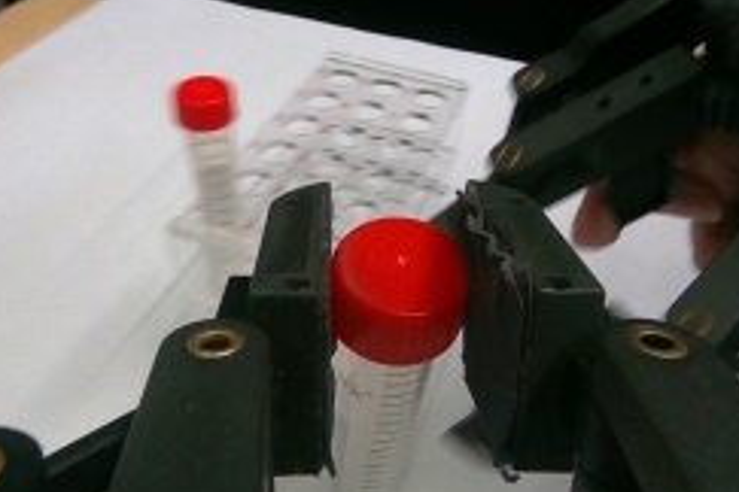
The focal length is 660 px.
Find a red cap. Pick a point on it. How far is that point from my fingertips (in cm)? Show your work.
Where the fingertips would meet: pixel (395, 257), depth ~ 11.2 cm
Red cap: pixel (202, 95), depth ~ 22.0 cm
Forward = object depth - fingertip depth = 22.0 - 11.2 = 10.8 cm
Right of the fingertips ~ -5.4 cm
Down from the fingertips ~ -4.8 cm
Total distance = sqrt(forward**2 + right**2 + down**2) = sqrt(10.8**2 + (-5.4)**2 + (-4.8)**2) = 13.0 cm
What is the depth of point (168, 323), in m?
0.309
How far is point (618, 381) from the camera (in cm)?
6.5
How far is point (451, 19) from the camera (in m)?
0.950
